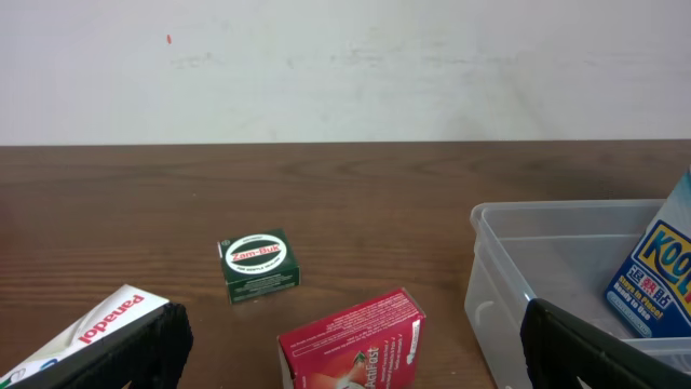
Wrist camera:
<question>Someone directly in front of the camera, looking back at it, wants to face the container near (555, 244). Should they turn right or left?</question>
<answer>left</answer>
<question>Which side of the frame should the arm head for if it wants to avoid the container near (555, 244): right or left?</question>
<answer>left</answer>
